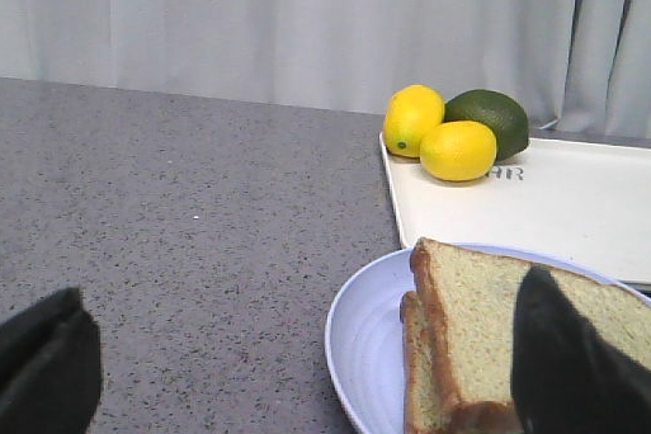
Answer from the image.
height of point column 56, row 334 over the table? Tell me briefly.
Measured up from the table, point column 56, row 334 is at 0.192 m.
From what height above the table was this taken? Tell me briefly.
The camera is 0.251 m above the table.
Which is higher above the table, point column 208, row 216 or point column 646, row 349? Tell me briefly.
Of point column 208, row 216 and point column 646, row 349, point column 646, row 349 is higher.
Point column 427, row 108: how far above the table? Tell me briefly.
Point column 427, row 108 is 0.057 m above the table.
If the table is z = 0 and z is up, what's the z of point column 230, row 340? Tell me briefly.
Measured up from the table, point column 230, row 340 is at 0.000 m.
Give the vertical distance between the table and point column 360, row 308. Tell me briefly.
Relative to the table, the height of point column 360, row 308 is 0.016 m.
